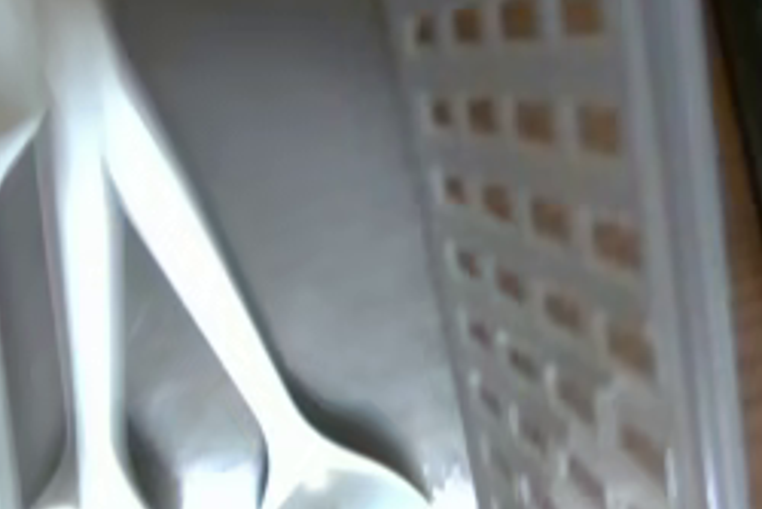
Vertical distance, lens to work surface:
187 mm.
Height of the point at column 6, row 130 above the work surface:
0 mm.
